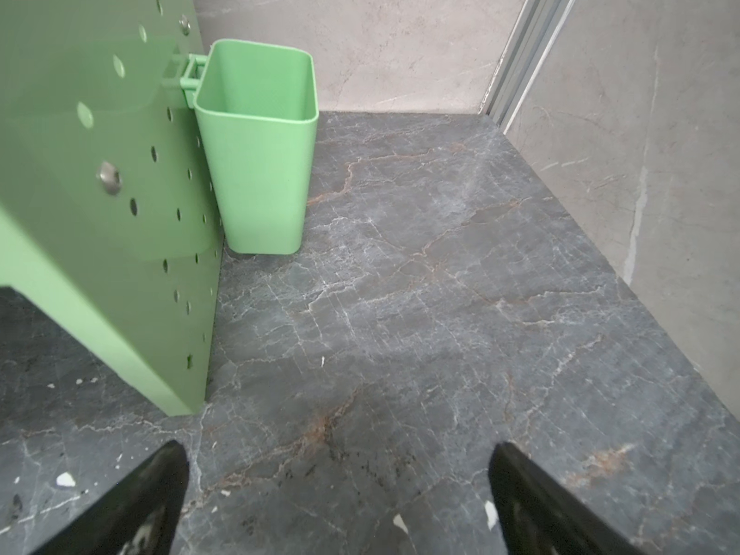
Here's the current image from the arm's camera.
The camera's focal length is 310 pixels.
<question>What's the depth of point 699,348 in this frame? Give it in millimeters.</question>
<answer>291 mm</answer>
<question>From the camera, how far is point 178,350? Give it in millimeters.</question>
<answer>131 mm</answer>
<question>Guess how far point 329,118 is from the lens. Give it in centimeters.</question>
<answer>36.5 cm</answer>
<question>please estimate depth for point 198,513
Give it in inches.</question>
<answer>5.4 in</answer>
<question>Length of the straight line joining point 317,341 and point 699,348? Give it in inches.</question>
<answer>12.9 in</answer>
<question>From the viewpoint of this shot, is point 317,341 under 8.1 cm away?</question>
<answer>no</answer>
